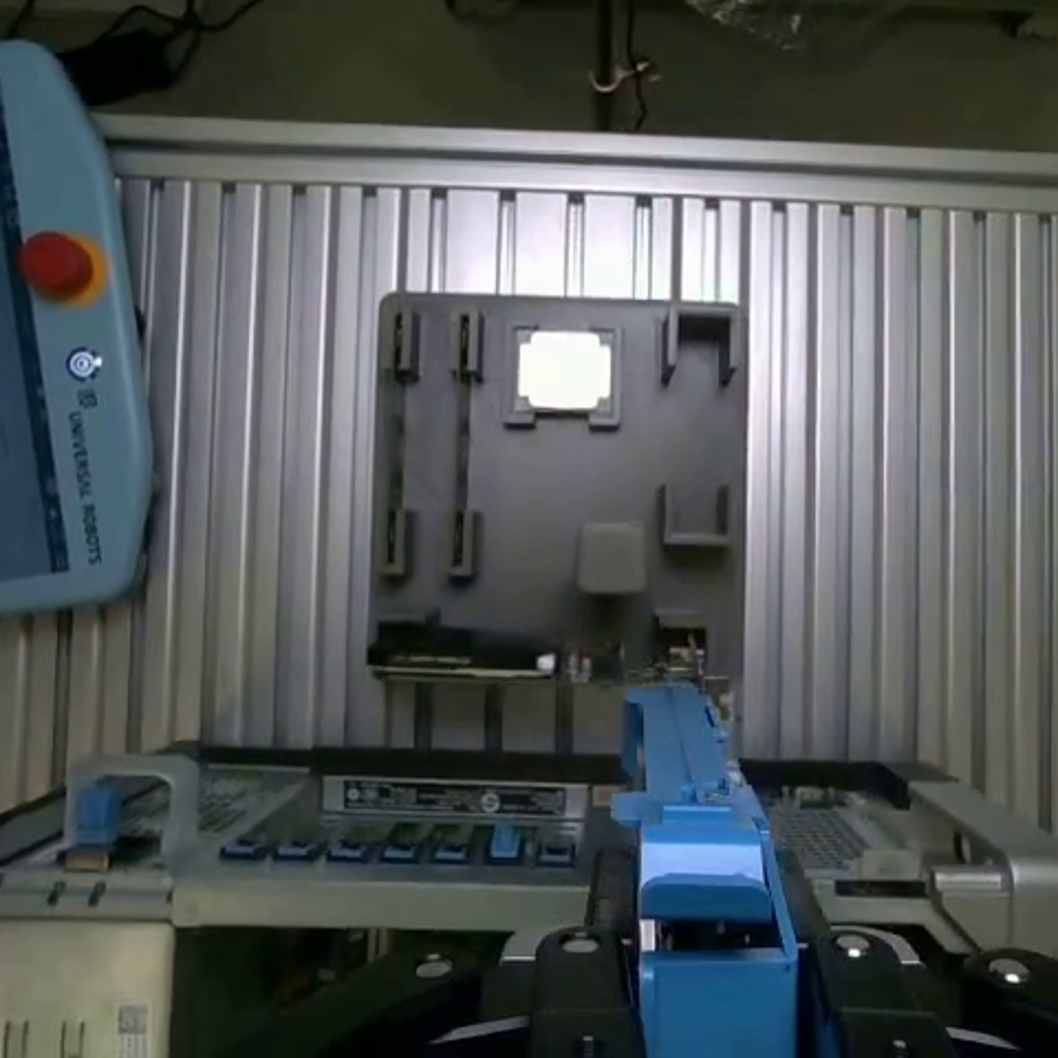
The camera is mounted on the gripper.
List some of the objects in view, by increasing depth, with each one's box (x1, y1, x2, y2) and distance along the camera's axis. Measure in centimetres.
- grey plastic block: [577, 522, 648, 597]; 34.7 cm
- black plastic fixture tray: [368, 295, 747, 679]; 48.0 cm

